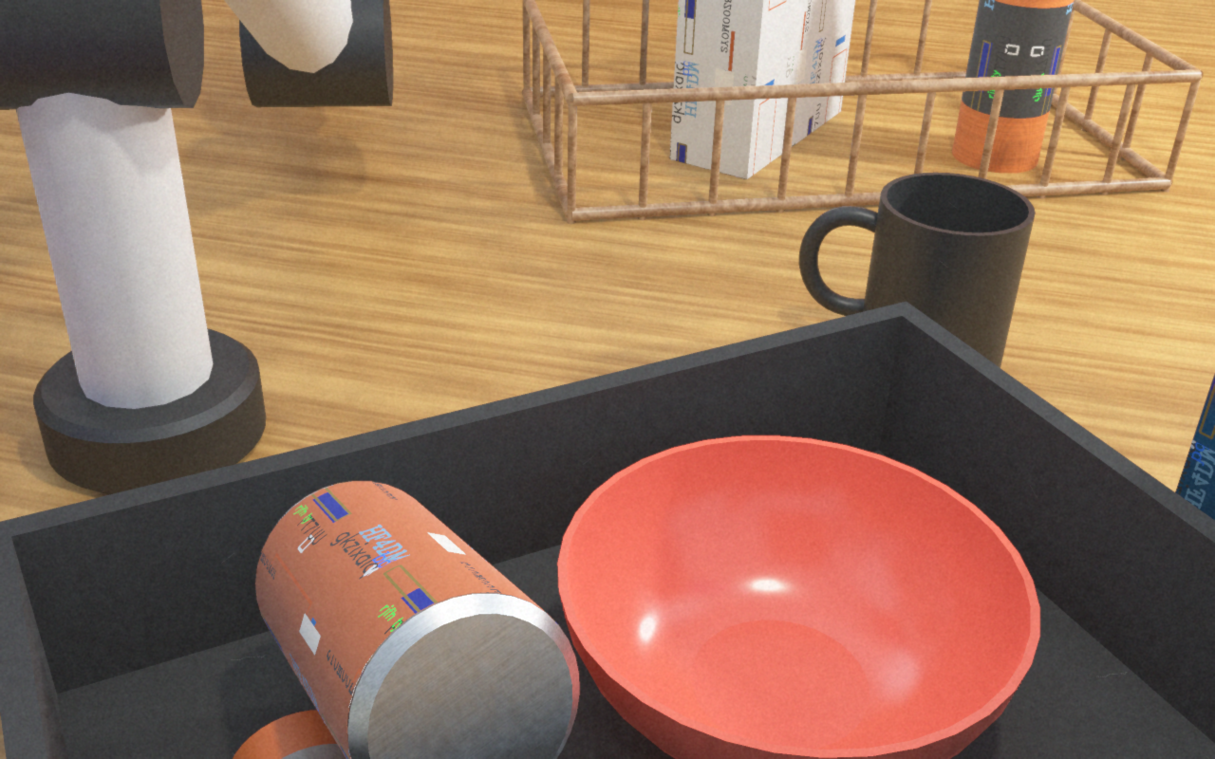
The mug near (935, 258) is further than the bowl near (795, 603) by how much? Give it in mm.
111mm
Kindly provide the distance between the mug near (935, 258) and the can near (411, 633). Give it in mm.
368mm
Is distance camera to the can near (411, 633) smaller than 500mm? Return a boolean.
True
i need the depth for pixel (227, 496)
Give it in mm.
443mm
